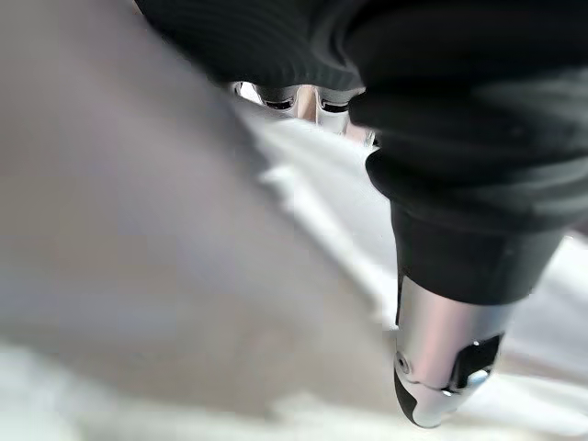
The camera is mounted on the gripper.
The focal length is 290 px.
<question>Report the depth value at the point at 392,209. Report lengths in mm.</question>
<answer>86 millimetres</answer>
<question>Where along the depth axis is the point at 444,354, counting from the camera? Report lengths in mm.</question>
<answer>94 millimetres</answer>
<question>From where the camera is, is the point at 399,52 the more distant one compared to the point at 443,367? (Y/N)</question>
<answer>N</answer>
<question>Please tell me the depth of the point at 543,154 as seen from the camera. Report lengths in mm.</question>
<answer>63 millimetres</answer>
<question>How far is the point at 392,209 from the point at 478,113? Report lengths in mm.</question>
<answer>32 millimetres</answer>
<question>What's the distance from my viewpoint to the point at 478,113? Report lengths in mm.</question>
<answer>62 millimetres</answer>
